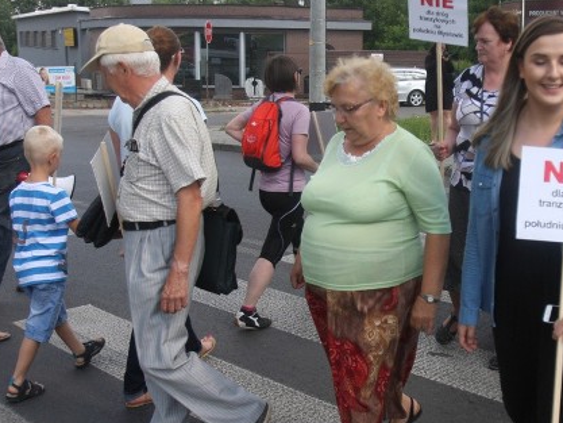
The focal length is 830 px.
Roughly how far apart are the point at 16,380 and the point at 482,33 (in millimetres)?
3126

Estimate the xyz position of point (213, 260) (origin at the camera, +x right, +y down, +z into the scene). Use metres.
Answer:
(-0.29, 0.22, 3.74)

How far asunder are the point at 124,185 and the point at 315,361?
2022 mm

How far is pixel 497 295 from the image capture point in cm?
282

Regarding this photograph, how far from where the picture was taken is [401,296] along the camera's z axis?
3120mm

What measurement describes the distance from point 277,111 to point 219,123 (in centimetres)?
2254

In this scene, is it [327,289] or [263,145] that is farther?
[263,145]

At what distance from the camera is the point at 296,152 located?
5443 mm

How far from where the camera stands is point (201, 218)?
143 inches

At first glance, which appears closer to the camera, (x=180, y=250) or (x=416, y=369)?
(x=180, y=250)

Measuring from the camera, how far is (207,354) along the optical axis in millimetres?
5215

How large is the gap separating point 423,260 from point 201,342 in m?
2.48

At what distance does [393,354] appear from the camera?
3.22 meters

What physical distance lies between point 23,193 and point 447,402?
2492 mm

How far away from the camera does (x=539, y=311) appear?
8.71 ft

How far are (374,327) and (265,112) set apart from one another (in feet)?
8.57

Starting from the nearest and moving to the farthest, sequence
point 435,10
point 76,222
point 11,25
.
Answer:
point 76,222, point 435,10, point 11,25

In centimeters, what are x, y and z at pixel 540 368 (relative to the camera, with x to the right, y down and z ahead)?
(86, 52, 266)

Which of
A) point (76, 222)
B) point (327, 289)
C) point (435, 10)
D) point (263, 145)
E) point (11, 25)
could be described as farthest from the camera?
point (11, 25)

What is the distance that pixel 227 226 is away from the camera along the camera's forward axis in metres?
3.76

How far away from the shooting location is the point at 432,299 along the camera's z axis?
3066 millimetres

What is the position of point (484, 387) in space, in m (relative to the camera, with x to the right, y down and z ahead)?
(1.13, 0.98, 4.52)

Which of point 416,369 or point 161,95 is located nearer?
point 161,95
